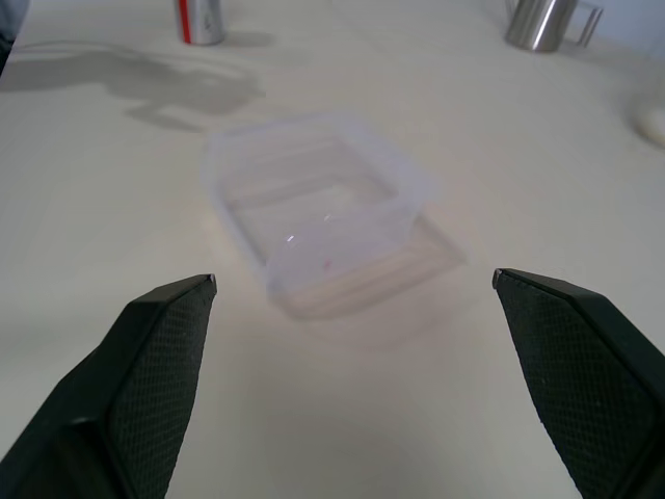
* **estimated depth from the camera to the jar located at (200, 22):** 44.4 cm
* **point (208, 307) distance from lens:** 9.9 cm
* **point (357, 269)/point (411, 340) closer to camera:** Point (411, 340)
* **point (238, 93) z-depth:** 38.1 cm
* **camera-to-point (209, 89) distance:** 38.0 cm
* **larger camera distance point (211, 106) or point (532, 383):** Point (211, 106)
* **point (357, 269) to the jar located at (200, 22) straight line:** 36.7 cm
